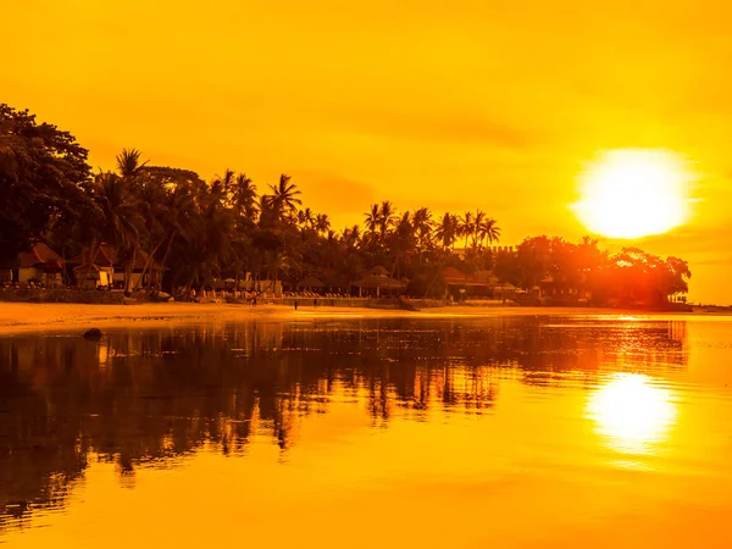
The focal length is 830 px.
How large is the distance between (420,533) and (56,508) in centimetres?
414

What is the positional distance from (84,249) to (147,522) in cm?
7339

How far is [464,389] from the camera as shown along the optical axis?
22.0 m

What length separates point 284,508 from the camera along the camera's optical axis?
32.2ft

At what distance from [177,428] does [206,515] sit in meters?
5.51

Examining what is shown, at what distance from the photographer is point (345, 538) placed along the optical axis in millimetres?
8758

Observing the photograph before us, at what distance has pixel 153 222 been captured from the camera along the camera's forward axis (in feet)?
242

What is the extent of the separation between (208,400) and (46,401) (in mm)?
3347

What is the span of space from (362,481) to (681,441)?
6498 millimetres

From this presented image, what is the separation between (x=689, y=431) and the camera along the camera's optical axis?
15594mm

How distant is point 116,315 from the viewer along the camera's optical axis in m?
56.4

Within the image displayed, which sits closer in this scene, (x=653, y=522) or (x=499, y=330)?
(x=653, y=522)

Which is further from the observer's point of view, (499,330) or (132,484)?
(499,330)

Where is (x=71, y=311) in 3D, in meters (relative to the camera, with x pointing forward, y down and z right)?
(54.03, 2.41, -19.11)

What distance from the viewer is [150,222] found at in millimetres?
73688

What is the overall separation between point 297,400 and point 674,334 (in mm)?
46223

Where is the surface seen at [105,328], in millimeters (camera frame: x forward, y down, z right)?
(46125, 3005, -14419)

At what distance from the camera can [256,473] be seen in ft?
37.6

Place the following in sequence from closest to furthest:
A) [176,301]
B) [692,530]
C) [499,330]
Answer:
1. [692,530]
2. [499,330]
3. [176,301]

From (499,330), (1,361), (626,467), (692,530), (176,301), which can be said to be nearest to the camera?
(692,530)

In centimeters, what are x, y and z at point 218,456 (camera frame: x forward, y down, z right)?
(1250, 274, -221)

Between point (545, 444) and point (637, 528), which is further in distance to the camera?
point (545, 444)

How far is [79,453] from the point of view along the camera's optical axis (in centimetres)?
1247
